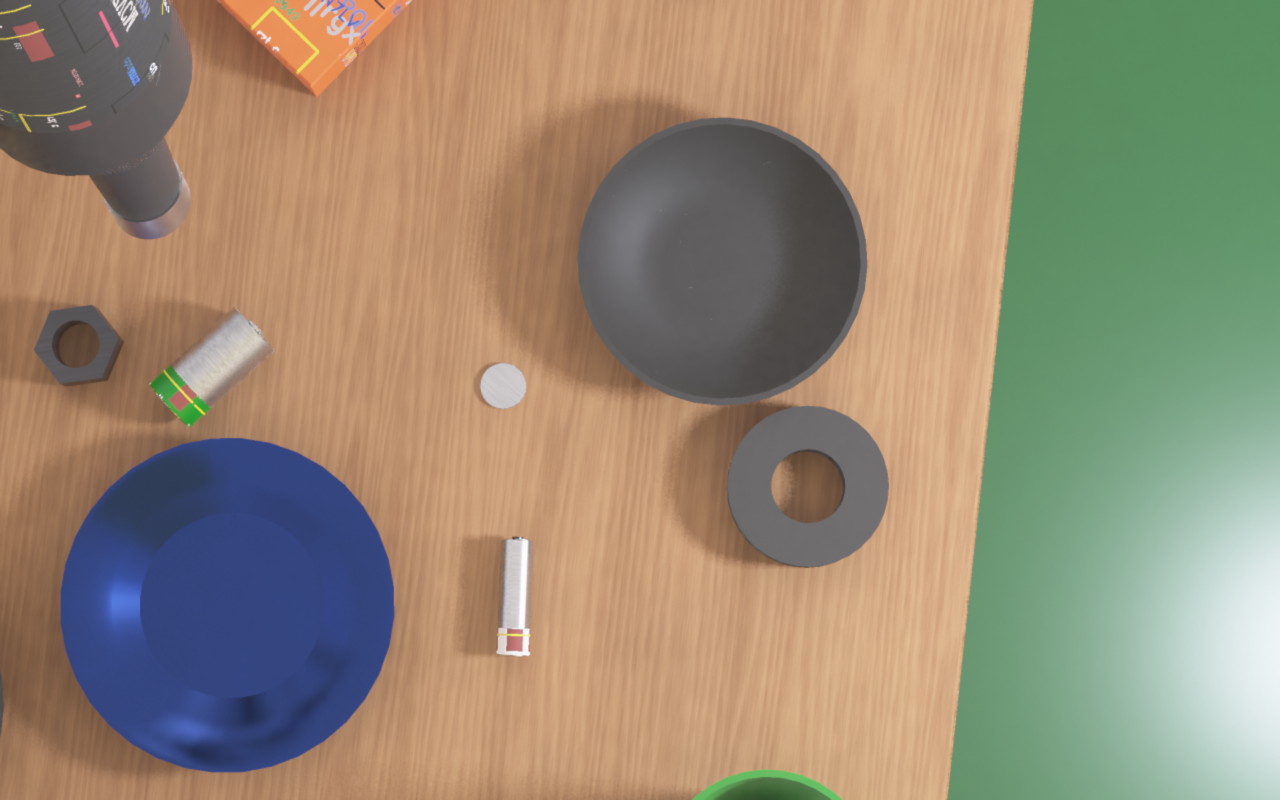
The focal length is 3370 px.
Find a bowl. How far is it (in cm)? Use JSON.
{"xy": [722, 261], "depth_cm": 147.6}
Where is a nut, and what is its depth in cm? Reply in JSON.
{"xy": [55, 333], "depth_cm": 146.2}
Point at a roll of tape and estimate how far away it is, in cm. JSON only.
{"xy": [852, 468], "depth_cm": 145.4}
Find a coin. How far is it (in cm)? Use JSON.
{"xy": [503, 386], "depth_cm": 147.4}
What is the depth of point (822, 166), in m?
1.454
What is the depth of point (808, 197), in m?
1.469
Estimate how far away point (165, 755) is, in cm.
144.3
